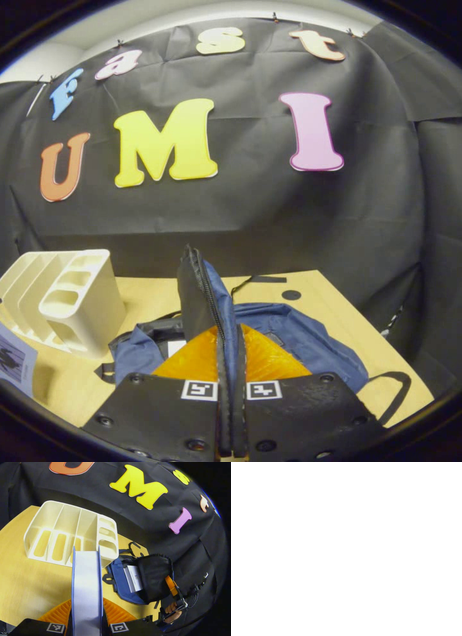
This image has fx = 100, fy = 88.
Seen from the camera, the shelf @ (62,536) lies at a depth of 43 centimeters.
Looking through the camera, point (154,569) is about 48 centimeters away.
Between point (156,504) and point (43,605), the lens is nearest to point (43,605).
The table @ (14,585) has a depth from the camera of 16 centimeters.
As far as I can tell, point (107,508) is 60 centimeters from the camera.
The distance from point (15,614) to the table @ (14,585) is 12 centimeters.
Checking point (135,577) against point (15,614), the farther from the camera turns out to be point (135,577).
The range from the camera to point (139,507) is 62 centimeters.
